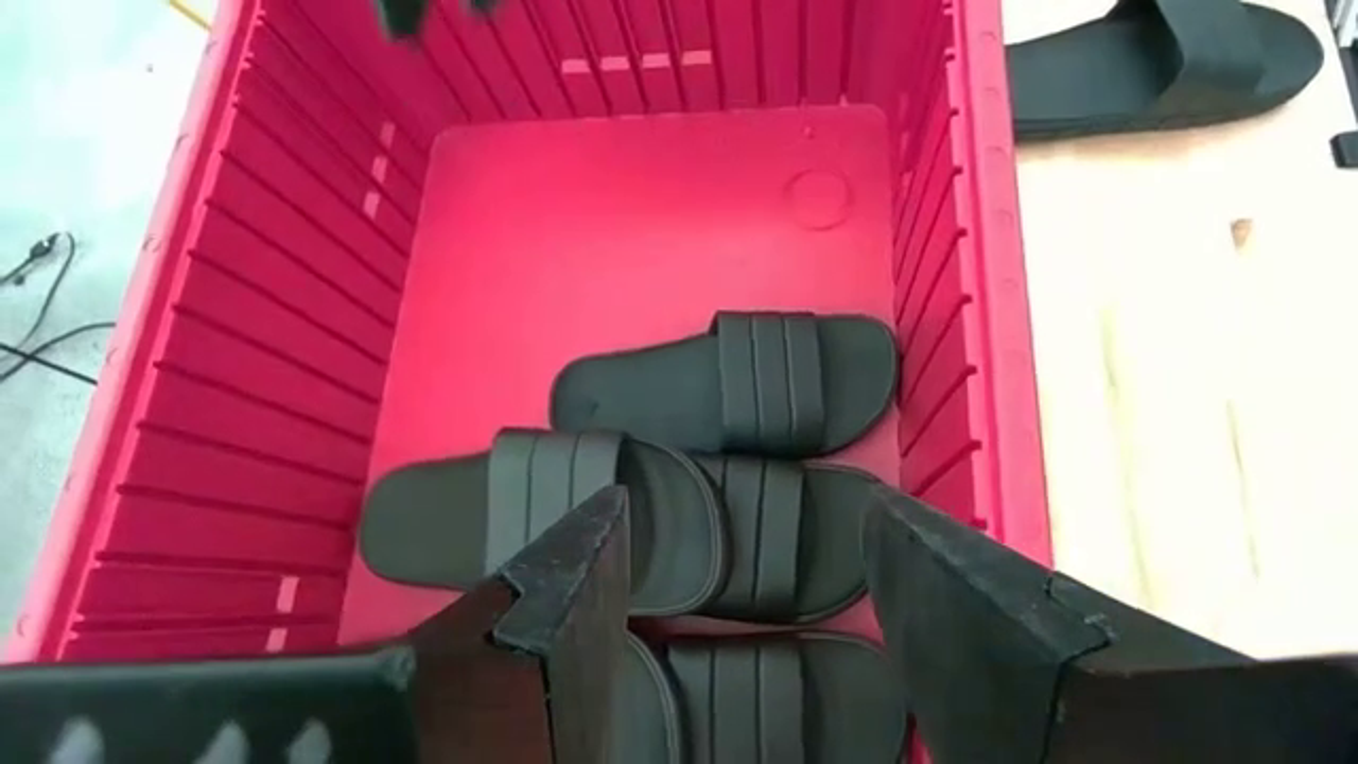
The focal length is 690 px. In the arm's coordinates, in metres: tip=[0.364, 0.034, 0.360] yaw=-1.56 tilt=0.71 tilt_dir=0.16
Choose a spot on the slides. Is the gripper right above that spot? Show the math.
Slides: pixel (743, 610)
Going straight down, the gripper lands at: (773, 602)
Offset right in the picture ≈ -0.018 m
Offset up in the picture ≈ -0.004 m
Picture right, in the arm's axes = (cos(yaw), sin(yaw)) = (cos(-1.56), sin(-1.56)) = (0.011, -1.000)
Picture up, in the arm's axes = (-sin(yaw), cos(yaw)) = (1.000, 0.011)
Move = offset right × picture right + offset up × picture up = -0.018 × (0.011, -1.000) + (-0.004) × (1.000, 0.011) = (-0.004, 0.018) m
Target = tip + move = (0.364, 0.034) + (-0.004, 0.018) = (0.360, 0.052) m
Length of the move = √((-0.004)² + 0.018²) = 0.018 m
Lined up (within 0.02 m)? 0.018 < 0.02, so yes
